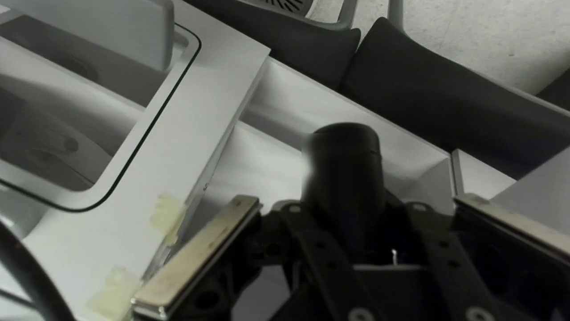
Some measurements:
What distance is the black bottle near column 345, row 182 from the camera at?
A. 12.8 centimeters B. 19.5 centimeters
A.
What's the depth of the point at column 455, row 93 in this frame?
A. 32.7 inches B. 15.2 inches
B.
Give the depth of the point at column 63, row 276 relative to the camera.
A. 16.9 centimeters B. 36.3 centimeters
A.
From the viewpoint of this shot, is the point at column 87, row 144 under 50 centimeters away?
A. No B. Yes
B.
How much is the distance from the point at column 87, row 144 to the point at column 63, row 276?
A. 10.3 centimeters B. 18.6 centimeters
A.
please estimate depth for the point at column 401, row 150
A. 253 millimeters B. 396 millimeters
B.
